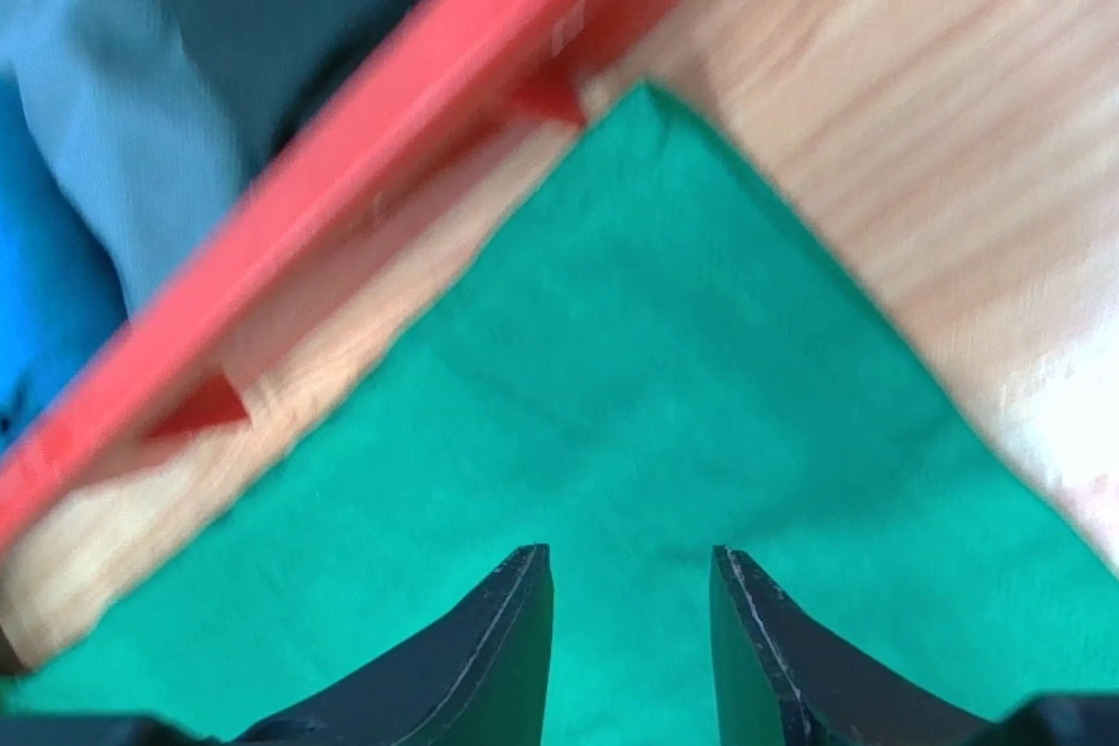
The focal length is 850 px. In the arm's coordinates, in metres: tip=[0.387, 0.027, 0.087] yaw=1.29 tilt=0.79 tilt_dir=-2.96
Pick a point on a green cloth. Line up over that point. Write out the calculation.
Green cloth: at (656, 396)
Where the gripper would land: (746, 487)
Error right in the picture: about -0.024 m
Error up in the picture: about 0.022 m
Picture right, in the arm's axes = (cos(yaw), sin(yaw)) = (cos(1.29), sin(1.29)) = (0.277, 0.961)
Picture up, in the arm's axes = (-sin(yaw), cos(yaw)) = (-0.961, 0.277)
Move = error right * picture right + error up * picture up = -0.024 * (0.277, 0.961) + 0.022 * (-0.961, 0.277) = (-0.028, -0.017) m
Goal = tip + move = (0.387, 0.027) + (-0.028, -0.017) = (0.359, 0.010) m
Length of the move = sqrt((-0.028)^2 + (-0.017)^2) = 0.033 m
Lined up already (within 0.02 m)? 0.033 >= 0.02, so no
